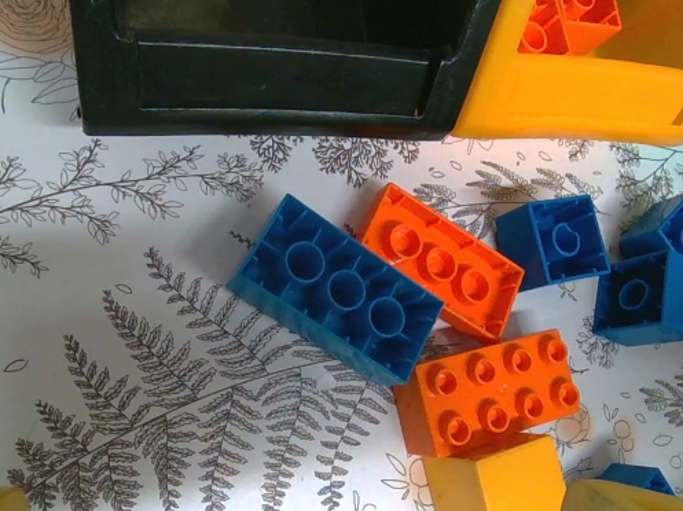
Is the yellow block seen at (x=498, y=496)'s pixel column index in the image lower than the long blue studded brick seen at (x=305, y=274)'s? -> no
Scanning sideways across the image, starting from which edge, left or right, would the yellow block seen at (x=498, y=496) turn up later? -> left
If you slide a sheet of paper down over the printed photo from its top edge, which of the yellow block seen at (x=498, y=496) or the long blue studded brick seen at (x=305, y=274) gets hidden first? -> the long blue studded brick
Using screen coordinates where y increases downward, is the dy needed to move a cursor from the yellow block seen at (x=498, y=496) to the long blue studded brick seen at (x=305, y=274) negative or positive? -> negative
